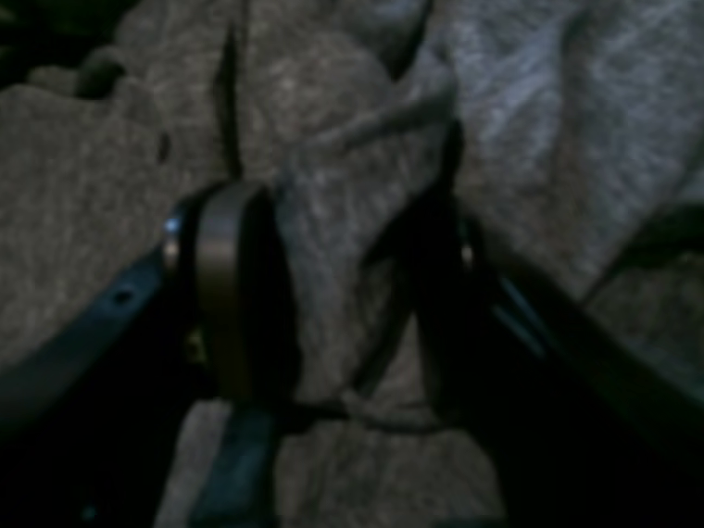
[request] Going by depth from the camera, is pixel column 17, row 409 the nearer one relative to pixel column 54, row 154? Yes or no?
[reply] yes
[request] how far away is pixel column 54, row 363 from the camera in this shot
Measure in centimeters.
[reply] 6.4 cm
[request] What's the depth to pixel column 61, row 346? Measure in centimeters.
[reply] 6.7 cm
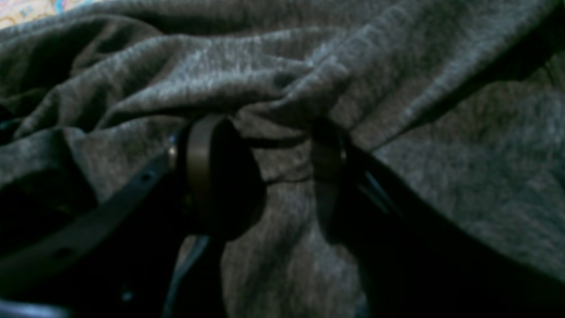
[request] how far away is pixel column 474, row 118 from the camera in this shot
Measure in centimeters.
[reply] 13.0 cm
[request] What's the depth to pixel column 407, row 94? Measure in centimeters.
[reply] 13.1 cm
